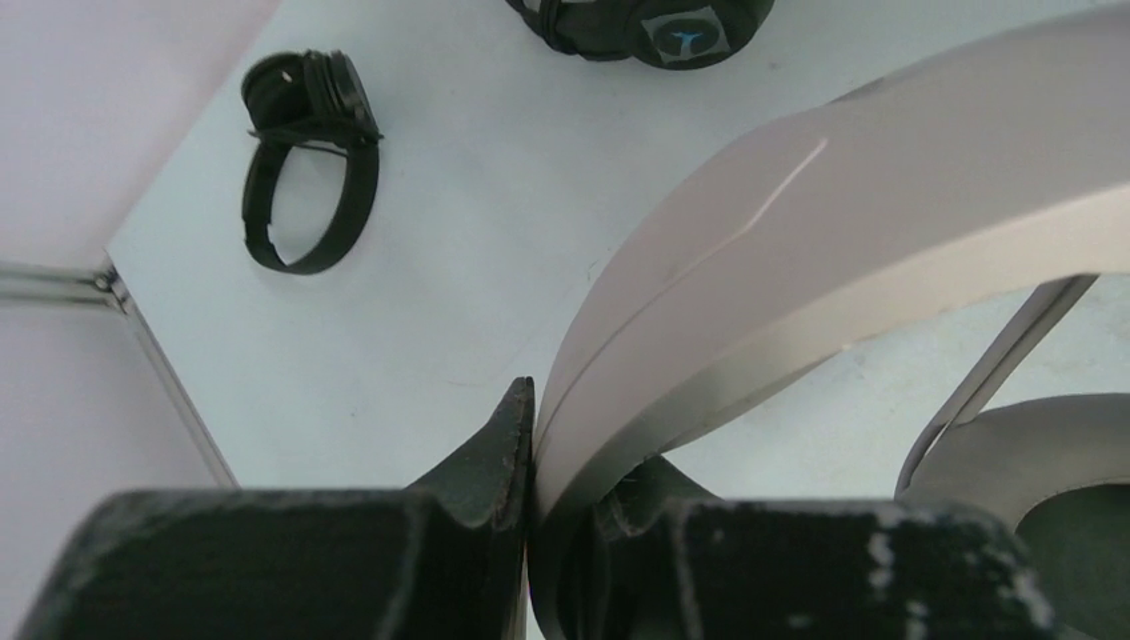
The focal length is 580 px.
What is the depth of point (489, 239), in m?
0.43
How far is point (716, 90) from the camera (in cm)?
37.5
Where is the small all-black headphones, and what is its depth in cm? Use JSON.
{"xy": [680, 34], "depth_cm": 32.6}
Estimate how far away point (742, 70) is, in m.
0.37
